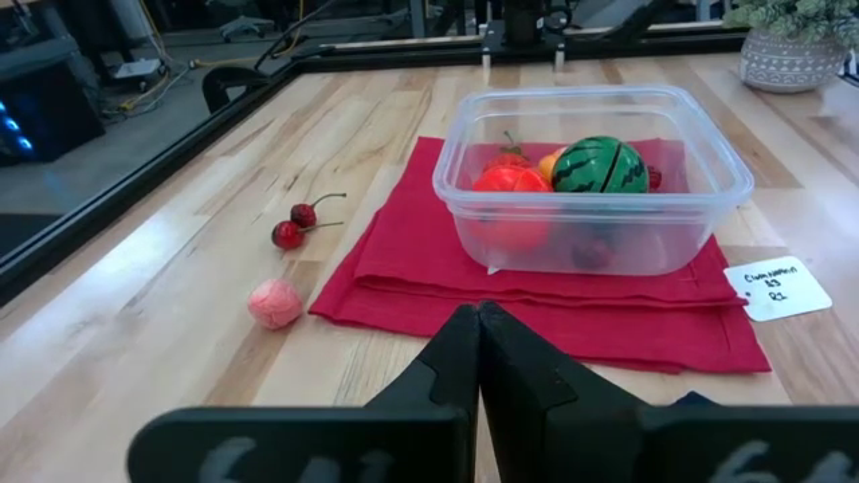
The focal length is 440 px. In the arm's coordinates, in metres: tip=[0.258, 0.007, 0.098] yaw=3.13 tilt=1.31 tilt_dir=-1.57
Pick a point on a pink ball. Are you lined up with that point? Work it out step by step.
Pink ball: at (275, 302)
Spot straight below the gripper: below the picture
Error right in the picture ≈ -0.111 m
Error up in the picture ≈ 0.115 m
Picture right, in the arm's axes = (cos(yaw), sin(yaw)) = (cos(3.13), sin(3.13)) = (-1.000, 0.012)
Picture up, in the arm's axes = (-sin(yaw), cos(yaw)) = (-0.012, -1.000)
Move = error right * picture right + error up * picture up = -0.111 * (-1.000, 0.012) + 0.115 * (-0.012, -1.000) = (0.110, -0.116) m
Goal = tip + move = (0.258, 0.007) + (0.110, -0.116) = (0.368, -0.109) m
Length of the move = sqrt(0.110^2 + (-0.116)^2) = 0.160 m
Lined up (within 0.02 m)? 0.160 >= 0.02, so no
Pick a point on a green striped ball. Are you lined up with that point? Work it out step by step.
Green striped ball: at (600, 164)
Spot straight below the gripper: below the picture
Error right in the picture ≈ 0.091 m
Error up in the picture ≈ 0.170 m
Picture right, in the arm's axes = (cos(yaw), sin(yaw)) = (cos(3.13), sin(3.13)) = (-1.000, 0.012)
Picture up, in the arm's axes = (-sin(yaw), cos(yaw)) = (-0.012, -1.000)
Move = error right * picture right + error up * picture up = 0.091 * (-1.000, 0.012) + 0.170 * (-0.012, -1.000) = (-0.093, -0.169) m
Goal = tip + move = (0.258, 0.007) + (-0.093, -0.169) = (0.165, -0.162) m
Length of the move = sqrt((-0.093)^2 + (-0.169)^2) = 0.193 m
Lined up (within 0.02 m)? 0.193 >= 0.02, so no
